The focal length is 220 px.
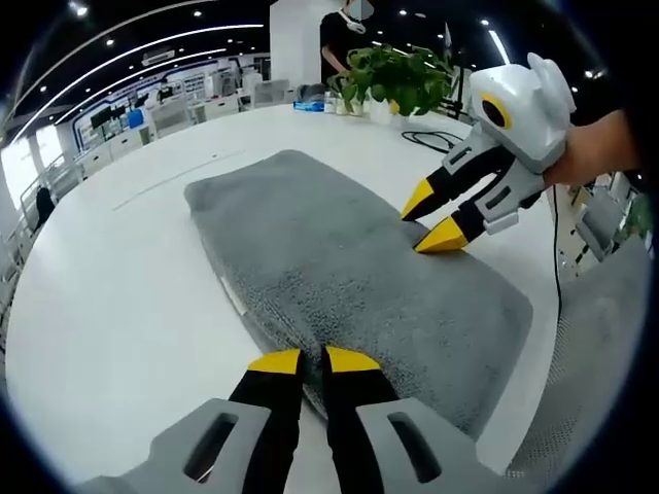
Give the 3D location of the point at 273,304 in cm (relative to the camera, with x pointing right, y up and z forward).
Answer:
(-3.3, -3.5, 13.9)

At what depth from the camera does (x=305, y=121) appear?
1.898ft

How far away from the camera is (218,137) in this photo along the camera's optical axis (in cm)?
49.8

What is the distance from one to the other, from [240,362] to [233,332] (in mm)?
23

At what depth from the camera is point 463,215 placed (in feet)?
0.504

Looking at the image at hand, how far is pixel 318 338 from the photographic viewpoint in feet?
0.406

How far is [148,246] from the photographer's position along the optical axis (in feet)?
0.628

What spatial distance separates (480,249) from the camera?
202 millimetres

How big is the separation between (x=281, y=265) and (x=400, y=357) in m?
0.106

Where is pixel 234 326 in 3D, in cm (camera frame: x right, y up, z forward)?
(-6.2, -5.3, 13.8)

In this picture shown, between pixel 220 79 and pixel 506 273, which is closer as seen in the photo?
pixel 506 273

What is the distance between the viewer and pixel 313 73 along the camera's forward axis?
2214 mm

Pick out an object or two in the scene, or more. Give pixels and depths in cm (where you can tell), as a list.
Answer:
- person [345,32]
- black cable [426,134]
- grey towel [340,257]: 16.9 cm
- potted plant [396,76]: 44.0 cm
- blue box [309,105]: 73.4 cm
- white table [103,288]

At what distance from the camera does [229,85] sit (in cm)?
233.7

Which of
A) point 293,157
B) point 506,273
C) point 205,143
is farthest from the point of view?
point 205,143

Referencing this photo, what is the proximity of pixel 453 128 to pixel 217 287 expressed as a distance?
1179 millimetres

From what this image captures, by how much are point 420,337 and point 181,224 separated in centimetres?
26.3

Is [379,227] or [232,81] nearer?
[379,227]
